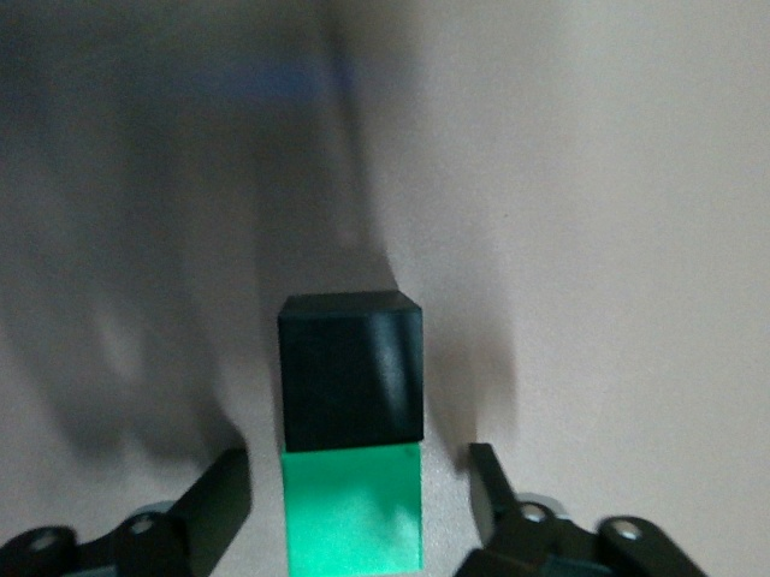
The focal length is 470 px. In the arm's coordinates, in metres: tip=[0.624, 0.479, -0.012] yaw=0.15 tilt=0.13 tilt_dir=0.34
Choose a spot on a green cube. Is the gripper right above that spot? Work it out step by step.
Green cube: pixel (354, 499)
Spot straight below the gripper: (357, 459)
Error right in the picture ≈ -0.004 m
Error up in the picture ≈ 0.013 m (measured in the arm's xy plane; from this camera angle, the point appears below the landing spot)
Picture right, in the arm's axes = (cos(yaw), sin(yaw)) = (cos(0.15), sin(0.15)) = (0.989, 0.149)
Picture up, in the arm's axes = (-sin(yaw), cos(yaw)) = (-0.149, 0.989)
Move = error right × picture right + error up × picture up = -0.004 × (0.989, 0.149) + 0.013 × (-0.149, 0.989) = (-0.006, 0.012) m
Target = tip + move = (0.624, 0.479) + (-0.006, 0.012) = (0.618, 0.491) m
Length of the move = √((-0.006)² + 0.012²) = 0.013 m
Lined up (within 0.02 m)? 0.013 < 0.02, so yes
